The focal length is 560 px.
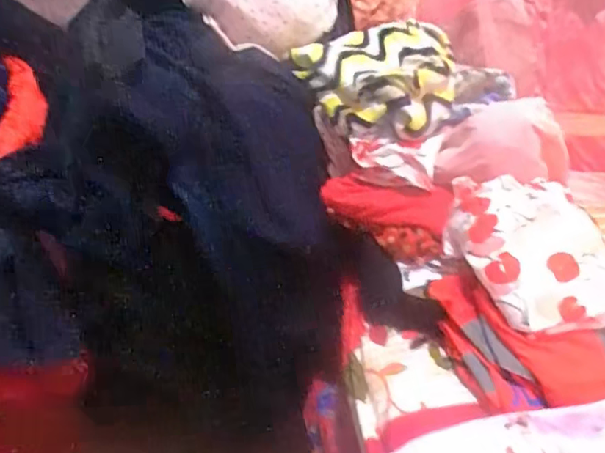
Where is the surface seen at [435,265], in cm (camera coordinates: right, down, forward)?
(15.6, 4.6, 65.0)

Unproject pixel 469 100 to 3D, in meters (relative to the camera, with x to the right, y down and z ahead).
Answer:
(0.217, -0.164, 0.720)

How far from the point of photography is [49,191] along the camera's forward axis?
69.5 cm

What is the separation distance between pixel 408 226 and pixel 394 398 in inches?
7.99

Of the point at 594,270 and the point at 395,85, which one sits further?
the point at 395,85

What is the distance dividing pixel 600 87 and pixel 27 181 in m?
1.19

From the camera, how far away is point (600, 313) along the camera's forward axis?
58.4 cm

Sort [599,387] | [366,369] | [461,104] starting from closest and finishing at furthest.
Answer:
1. [599,387]
2. [366,369]
3. [461,104]

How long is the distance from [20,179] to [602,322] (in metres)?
0.68

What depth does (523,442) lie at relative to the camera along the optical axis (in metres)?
0.54

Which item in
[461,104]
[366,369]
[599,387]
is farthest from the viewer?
[461,104]

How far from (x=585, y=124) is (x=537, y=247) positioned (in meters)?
0.81

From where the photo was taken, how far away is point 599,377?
562mm

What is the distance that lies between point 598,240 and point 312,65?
0.42 meters

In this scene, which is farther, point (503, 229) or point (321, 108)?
point (321, 108)

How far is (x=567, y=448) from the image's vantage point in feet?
1.76

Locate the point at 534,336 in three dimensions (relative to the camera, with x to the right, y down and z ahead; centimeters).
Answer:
(24.0, 11.4, 57.1)

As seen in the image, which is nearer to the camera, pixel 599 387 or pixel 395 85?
pixel 599 387

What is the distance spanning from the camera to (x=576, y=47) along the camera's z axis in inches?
47.97

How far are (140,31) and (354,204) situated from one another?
0.33 meters

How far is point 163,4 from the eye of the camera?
26.10 inches

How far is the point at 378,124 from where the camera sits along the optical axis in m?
0.69

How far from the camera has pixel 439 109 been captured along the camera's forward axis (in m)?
0.69
